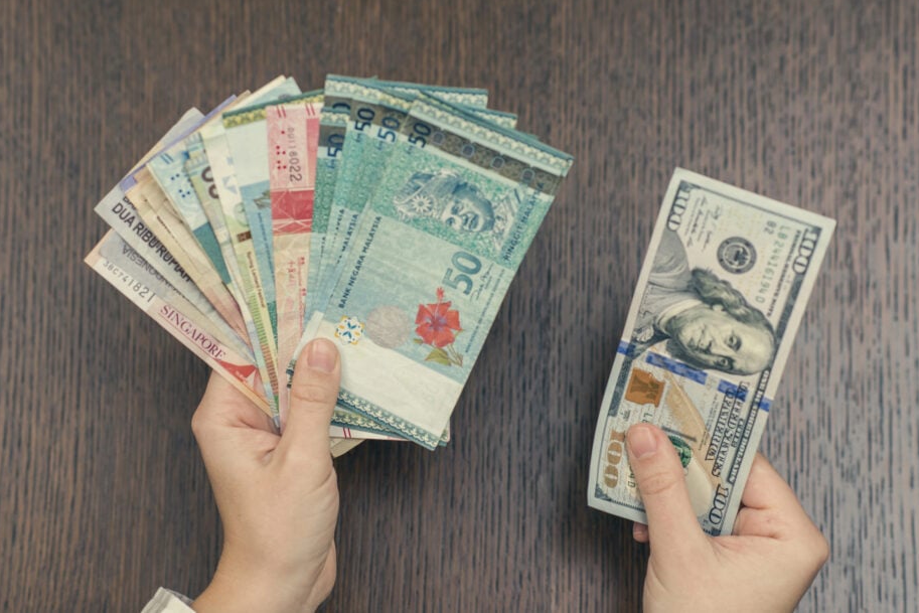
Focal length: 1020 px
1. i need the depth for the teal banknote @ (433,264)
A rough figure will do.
45 cm
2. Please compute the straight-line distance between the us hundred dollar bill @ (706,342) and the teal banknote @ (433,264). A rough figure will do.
13 cm
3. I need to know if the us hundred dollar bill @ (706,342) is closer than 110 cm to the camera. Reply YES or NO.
YES
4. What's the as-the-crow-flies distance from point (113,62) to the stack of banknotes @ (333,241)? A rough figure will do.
16 cm
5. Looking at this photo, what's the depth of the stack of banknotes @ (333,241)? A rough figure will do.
45 cm
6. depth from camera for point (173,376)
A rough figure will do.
50 cm
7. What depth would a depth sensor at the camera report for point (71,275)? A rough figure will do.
51 cm
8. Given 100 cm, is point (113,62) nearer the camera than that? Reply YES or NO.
YES
